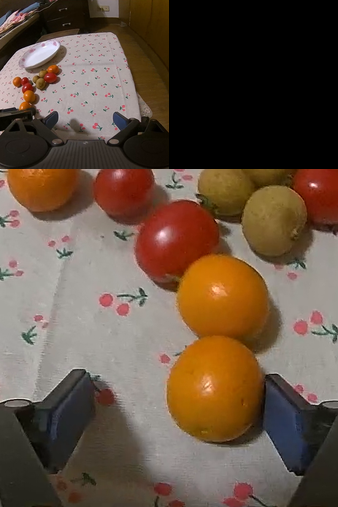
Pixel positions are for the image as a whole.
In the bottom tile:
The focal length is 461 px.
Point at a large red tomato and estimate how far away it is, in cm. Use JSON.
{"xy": [176, 240], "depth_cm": 18.0}
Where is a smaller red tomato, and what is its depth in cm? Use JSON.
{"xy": [123, 184], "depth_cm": 20.0}
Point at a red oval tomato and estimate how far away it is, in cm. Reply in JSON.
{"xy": [327, 193], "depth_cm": 20.0}
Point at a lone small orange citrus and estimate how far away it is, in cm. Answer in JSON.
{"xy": [42, 175], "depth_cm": 19.8}
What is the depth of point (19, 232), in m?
0.211
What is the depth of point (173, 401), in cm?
14.7
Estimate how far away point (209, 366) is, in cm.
14.2
